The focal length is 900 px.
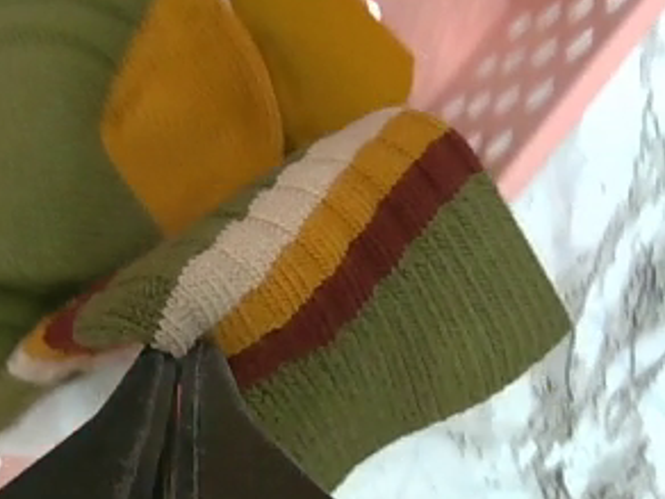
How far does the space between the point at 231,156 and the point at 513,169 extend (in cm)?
6.1

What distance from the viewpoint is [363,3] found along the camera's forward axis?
0.820ft

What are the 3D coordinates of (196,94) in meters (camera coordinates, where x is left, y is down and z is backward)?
(0.030, -0.034, -0.196)

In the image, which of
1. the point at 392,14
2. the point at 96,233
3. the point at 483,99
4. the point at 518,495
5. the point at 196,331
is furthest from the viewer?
the point at 518,495

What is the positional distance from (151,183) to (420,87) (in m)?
0.107

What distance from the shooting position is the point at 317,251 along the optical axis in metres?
0.140

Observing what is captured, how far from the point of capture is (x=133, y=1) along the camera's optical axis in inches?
7.53

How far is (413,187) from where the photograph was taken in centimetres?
14.9

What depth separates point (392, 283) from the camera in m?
0.145

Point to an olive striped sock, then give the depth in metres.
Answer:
(379,297), 0.144 metres

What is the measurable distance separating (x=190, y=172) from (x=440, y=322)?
7.4 cm

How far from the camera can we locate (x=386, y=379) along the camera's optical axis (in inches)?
5.73

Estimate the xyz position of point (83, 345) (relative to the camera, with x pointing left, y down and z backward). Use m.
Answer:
(0.042, 0.016, -0.147)

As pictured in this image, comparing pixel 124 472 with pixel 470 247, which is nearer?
pixel 124 472

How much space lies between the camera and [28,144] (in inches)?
7.24

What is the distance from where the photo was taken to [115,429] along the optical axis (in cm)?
10.1

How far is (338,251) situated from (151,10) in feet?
0.277

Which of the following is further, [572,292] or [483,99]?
[572,292]
